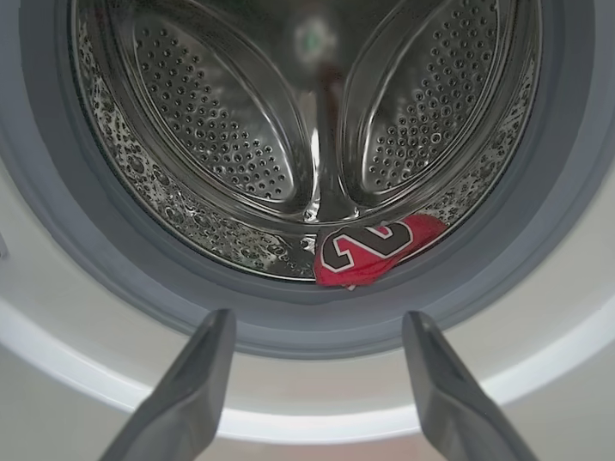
Distance of the point at (33,179) from the lens?
(a) 226 mm
(b) 367 mm
a
The point at (310,342) nearer to the lens than the point at (26,150)?
(a) Yes
(b) No
b
I need to know which is nearer the camera, the point at (464,302) or the point at (240,30).
(a) the point at (464,302)
(b) the point at (240,30)
a
Is it the case that the point at (25,252) lies farther from the camera than the point at (16,18)?
(a) Yes
(b) No
a
Please give distance of the point at (26,150) from the point at (25,252).
(a) 18 mm
(b) 65 mm
(c) 9 mm
(d) 34 mm
b
